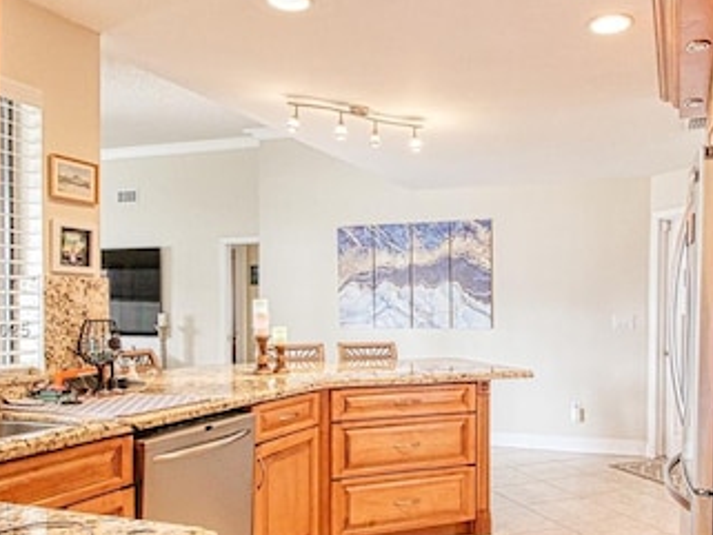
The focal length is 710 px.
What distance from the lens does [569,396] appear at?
5804 mm

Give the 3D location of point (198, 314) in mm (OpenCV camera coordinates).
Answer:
(-1451, 466, 7016)

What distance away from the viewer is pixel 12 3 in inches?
112

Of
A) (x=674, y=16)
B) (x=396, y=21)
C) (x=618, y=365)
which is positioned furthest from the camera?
(x=618, y=365)

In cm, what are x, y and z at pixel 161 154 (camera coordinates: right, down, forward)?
(-182, -106, 732)

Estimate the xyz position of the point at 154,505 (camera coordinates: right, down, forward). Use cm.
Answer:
(-63, 77, 233)

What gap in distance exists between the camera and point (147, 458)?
7.62 feet

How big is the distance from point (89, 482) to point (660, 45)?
2414 mm

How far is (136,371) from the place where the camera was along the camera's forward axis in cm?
336

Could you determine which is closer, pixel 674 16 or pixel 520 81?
pixel 674 16

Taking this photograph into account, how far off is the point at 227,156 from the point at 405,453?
14.5 feet

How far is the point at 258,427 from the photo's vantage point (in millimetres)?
2866

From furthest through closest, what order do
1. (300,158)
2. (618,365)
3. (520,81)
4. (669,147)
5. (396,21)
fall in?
1. (300,158)
2. (618,365)
3. (669,147)
4. (520,81)
5. (396,21)

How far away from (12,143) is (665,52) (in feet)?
8.06

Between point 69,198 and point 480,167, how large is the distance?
3217 millimetres

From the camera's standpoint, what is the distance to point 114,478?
2.23 m

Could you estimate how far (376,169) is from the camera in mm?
5740

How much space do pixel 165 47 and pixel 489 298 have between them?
3709 millimetres

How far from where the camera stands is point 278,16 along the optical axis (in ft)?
9.34

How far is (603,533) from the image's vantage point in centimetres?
357

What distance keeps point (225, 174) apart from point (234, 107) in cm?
304

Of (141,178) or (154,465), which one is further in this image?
(141,178)

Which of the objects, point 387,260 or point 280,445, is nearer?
point 280,445
